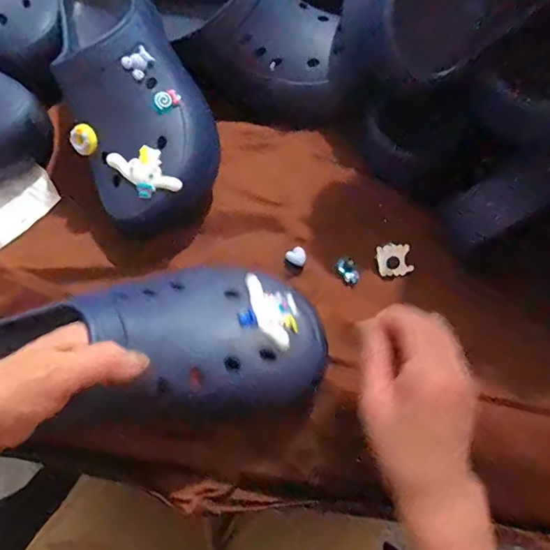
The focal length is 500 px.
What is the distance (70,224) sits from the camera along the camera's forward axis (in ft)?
1.520

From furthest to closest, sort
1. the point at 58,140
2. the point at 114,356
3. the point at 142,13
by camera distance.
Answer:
the point at 58,140, the point at 142,13, the point at 114,356

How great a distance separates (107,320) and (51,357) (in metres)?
0.046

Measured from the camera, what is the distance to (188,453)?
38.6cm

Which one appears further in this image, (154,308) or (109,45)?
(109,45)

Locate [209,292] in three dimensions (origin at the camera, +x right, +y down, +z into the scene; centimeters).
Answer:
(-4.9, 1.3, 37.2)

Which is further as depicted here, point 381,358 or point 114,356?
point 381,358

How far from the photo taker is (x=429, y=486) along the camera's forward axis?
295 mm

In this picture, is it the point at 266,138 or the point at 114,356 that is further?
the point at 266,138

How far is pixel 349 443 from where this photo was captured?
382 mm

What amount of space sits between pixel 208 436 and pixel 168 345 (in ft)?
0.322

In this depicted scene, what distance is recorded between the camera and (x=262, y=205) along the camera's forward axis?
468 millimetres

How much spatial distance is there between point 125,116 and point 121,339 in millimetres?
194

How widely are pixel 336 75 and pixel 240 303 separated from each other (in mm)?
253

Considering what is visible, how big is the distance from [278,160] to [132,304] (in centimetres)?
21.4

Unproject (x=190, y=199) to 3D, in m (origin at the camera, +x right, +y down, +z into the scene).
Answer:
(-0.073, -0.066, 0.430)

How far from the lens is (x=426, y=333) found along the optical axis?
12.70 inches

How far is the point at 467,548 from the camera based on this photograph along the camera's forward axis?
29.4cm

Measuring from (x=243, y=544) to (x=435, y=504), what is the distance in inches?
9.84

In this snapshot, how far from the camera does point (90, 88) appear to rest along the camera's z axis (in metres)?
0.403

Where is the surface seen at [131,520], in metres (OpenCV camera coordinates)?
(-0.137, 0.235, 0.476)

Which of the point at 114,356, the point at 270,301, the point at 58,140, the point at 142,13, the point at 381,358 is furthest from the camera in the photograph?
the point at 58,140

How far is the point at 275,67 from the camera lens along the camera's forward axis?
478mm
